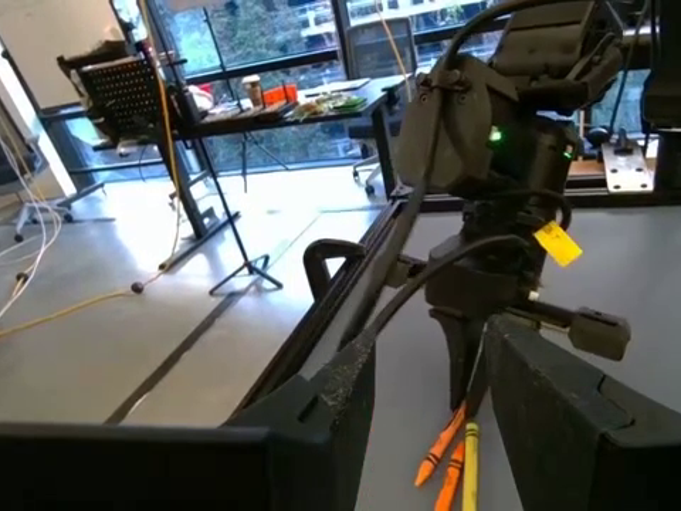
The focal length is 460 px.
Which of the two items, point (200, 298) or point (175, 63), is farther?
point (200, 298)

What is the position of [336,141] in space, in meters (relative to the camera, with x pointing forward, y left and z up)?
(3.530, 0.019, 0.870)

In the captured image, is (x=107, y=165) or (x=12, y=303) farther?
(x=107, y=165)

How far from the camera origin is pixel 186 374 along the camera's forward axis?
6.104 feet

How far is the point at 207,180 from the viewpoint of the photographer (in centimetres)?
339.8

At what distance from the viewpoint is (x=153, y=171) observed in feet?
12.482

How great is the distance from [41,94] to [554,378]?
4.707 m

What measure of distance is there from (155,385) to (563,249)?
1.846m

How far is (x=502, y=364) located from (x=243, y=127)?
6.957 ft

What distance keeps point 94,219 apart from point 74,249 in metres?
0.492

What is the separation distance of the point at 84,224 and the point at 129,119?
6.429 feet

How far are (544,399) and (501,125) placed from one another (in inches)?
8.62

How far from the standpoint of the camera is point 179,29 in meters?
3.453

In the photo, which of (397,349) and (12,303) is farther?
(12,303)

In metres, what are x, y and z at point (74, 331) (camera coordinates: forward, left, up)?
(2.365, 1.306, -0.376)

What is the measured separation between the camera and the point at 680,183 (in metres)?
0.512

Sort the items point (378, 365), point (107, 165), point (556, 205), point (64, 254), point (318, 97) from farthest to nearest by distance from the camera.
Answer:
point (107, 165), point (64, 254), point (318, 97), point (378, 365), point (556, 205)

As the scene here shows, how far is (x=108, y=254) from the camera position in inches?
124.48

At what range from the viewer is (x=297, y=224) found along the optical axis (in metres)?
2.970

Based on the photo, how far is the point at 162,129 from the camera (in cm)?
216.5

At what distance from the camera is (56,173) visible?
3.991 meters

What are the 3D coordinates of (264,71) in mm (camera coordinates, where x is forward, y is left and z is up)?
(3429, 548, 1346)

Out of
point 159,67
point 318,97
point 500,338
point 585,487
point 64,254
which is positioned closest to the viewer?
point 585,487
